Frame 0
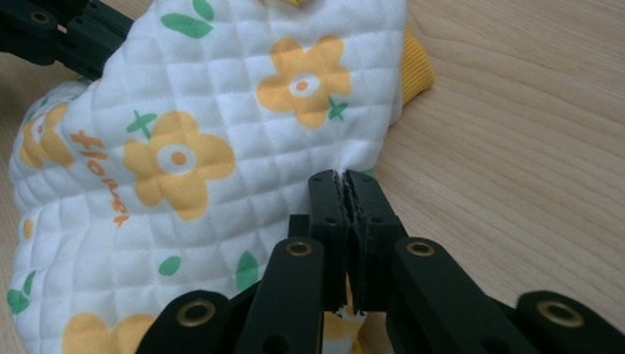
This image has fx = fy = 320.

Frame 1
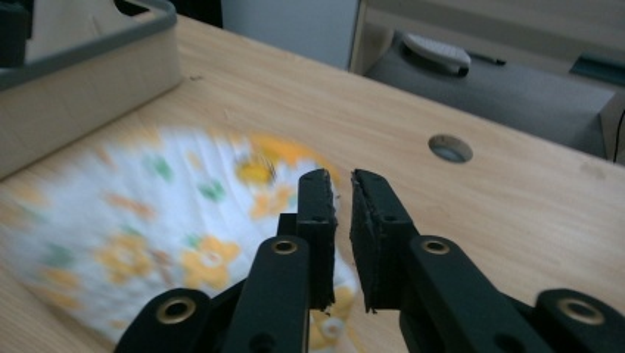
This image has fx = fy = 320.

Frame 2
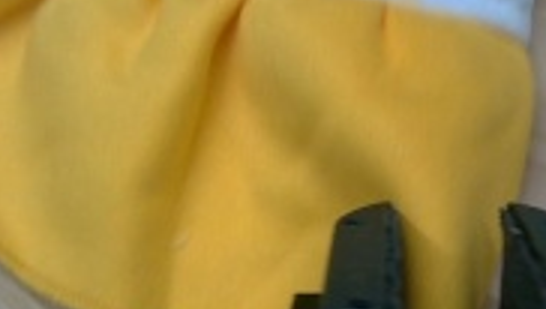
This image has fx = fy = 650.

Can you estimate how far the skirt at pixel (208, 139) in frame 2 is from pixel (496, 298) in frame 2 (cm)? 6.9 centimeters
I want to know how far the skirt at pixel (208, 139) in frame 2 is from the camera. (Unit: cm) 14.1 centimeters
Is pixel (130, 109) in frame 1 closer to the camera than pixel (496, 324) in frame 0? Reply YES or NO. NO
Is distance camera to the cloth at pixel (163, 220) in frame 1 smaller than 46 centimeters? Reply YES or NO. YES
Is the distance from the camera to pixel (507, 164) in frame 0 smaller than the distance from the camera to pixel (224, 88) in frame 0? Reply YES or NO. NO
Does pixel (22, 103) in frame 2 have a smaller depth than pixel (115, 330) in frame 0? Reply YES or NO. NO
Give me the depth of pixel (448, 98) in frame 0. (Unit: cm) 14.4 centimeters
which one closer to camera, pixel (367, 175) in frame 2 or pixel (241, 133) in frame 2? Pixel (367, 175) in frame 2
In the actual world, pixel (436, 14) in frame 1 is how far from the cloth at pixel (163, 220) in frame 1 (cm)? 125.8 centimeters
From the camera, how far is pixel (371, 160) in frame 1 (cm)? 32.9 centimeters
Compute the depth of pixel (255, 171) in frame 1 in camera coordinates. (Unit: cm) 30.5 centimeters
